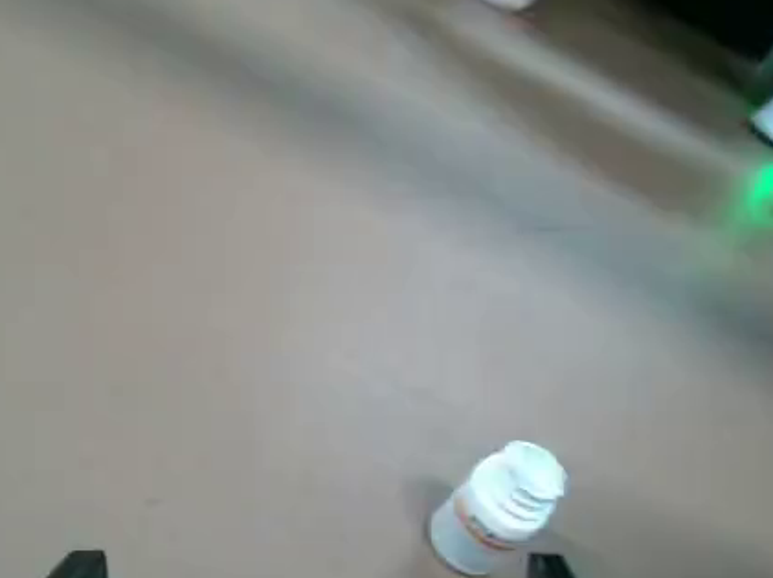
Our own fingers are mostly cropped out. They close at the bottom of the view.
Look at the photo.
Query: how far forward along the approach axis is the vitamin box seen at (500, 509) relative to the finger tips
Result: 0.111 metres
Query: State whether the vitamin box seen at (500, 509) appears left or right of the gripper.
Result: right
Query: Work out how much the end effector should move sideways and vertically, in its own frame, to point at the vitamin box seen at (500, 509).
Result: right by 0.059 metres; down by 0.030 metres
